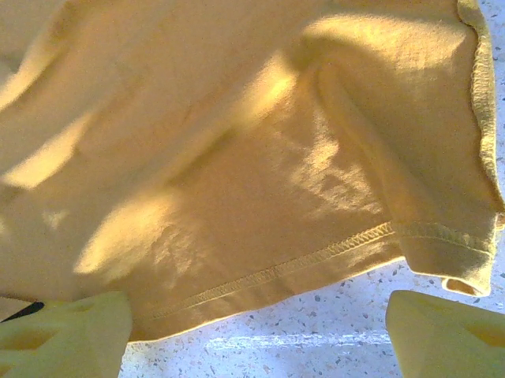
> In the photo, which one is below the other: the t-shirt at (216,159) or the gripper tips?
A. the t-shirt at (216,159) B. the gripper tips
B.
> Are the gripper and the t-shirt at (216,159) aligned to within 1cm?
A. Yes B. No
B.
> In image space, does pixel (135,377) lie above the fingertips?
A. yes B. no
B.
